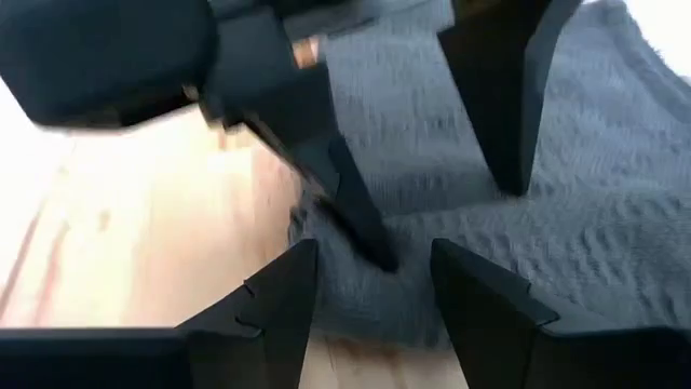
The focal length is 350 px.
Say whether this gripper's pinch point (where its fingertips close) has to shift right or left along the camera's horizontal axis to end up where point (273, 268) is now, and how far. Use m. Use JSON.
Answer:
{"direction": "left", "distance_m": 0.027}

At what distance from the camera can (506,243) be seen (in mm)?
124

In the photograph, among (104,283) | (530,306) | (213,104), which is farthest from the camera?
(104,283)

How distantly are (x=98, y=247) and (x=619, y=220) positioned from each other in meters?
0.199

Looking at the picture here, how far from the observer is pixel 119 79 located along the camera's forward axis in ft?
0.248

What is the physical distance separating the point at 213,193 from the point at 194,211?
0.012 metres

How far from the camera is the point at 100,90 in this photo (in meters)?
0.075

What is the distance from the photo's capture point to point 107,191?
0.158 meters

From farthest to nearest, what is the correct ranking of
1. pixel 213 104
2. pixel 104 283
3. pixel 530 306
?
pixel 104 283, pixel 213 104, pixel 530 306

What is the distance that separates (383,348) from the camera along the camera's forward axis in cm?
11.4

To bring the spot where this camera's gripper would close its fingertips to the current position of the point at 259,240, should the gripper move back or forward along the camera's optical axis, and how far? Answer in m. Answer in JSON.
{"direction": "forward", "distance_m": 0.038}

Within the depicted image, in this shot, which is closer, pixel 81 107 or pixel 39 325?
pixel 81 107

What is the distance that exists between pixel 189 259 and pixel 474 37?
14.0 centimetres

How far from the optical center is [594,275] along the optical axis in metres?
0.116

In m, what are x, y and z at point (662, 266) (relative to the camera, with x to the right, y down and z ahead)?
(0.104, 0.023, 0.114)

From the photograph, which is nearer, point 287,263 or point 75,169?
point 287,263

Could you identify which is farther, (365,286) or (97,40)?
(365,286)

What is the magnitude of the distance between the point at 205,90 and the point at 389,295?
7.9 cm

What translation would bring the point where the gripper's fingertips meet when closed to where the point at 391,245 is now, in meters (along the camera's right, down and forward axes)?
(0.004, -0.002, 0.008)

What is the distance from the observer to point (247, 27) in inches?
3.51

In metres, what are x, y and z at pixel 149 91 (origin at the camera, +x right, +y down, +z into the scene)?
(-0.045, -0.024, 0.080)

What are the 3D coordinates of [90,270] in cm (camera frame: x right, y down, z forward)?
(-9.8, 2.9, 13.3)

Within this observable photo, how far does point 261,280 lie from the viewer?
0.074 meters

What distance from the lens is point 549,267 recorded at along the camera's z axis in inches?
4.65

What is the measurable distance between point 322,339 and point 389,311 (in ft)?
0.089

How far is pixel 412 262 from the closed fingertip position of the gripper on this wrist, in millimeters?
16
